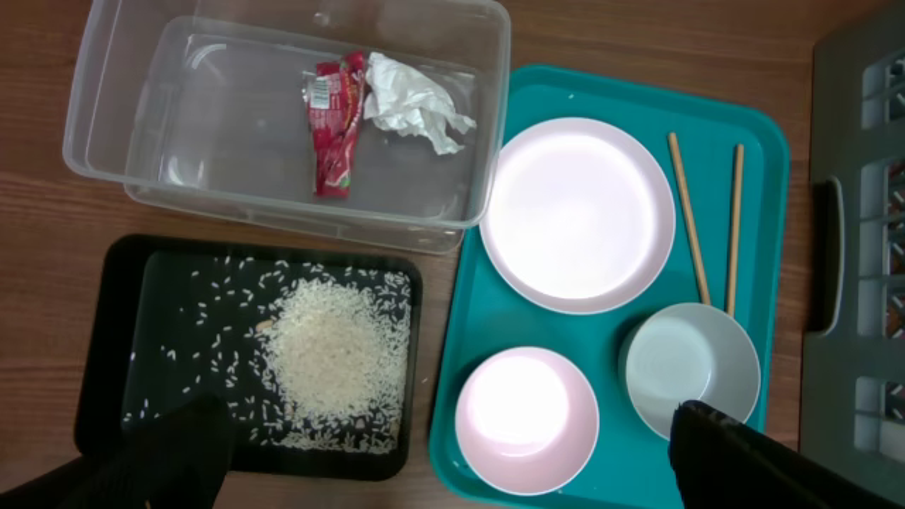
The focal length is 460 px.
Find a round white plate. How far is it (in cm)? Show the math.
Position in the image: (579, 212)
Edge pixels: (554, 310), (607, 125)
Span in the image = √((607 − 554)² + (310 − 125)²) = 192 px
Actual span ≈ 18.4 cm
Depth = focal length × actual span ÷ span in the image = 460 × 18.4 ÷ 192 = 44.1 cm
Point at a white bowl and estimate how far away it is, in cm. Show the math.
Position in the image: (526, 422)
Edge pixels: (456, 421), (598, 421)
Span in the image = 598 − 456 = 142 px
Actual span ≈ 12.0 cm
Depth = focal length × actual span ÷ span in the image = 460 × 12.0 ÷ 142 = 38.9 cm
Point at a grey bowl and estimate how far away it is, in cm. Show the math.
Position in the image: (695, 371)
Edge pixels: (626, 383), (756, 352)
Span in the image = √((756 − 626)² + (383 − 352)²) = 134 px
Actual span ≈ 11.4 cm
Depth = focal length × actual span ÷ span in the image = 460 × 11.4 ÷ 134 = 39.1 cm
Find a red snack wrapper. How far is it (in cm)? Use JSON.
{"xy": [333, 135], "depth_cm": 42.7}
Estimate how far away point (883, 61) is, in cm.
41.7
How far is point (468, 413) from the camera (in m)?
0.402
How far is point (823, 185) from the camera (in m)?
0.466
